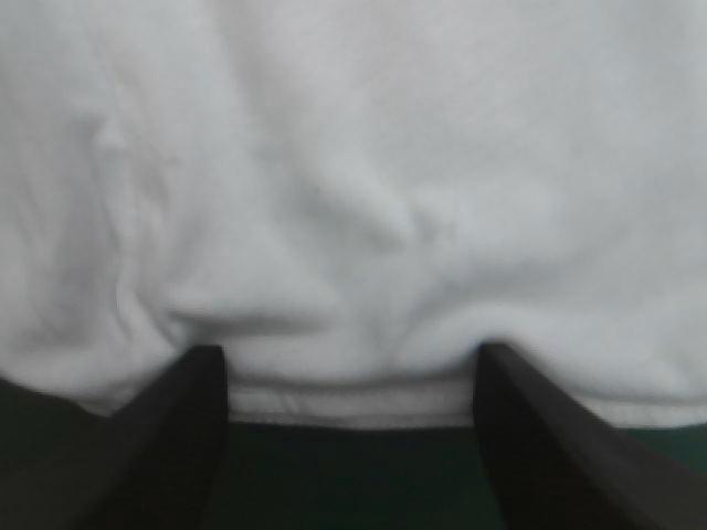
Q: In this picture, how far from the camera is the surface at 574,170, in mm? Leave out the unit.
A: 111
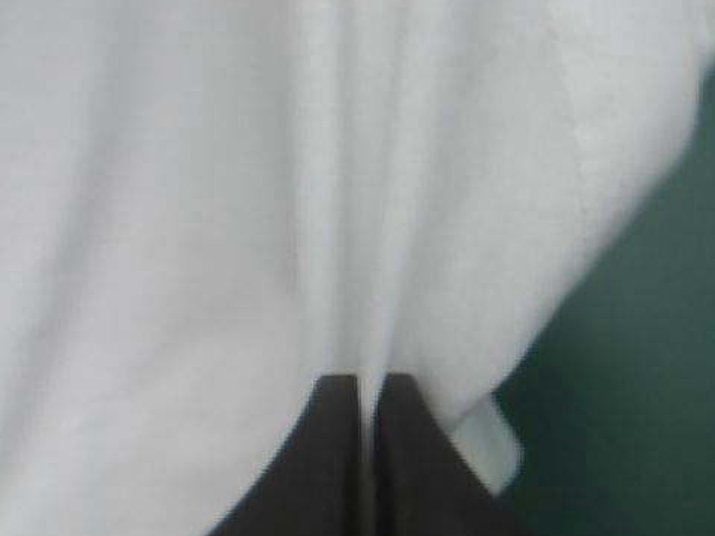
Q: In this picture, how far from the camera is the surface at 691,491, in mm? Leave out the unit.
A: 226
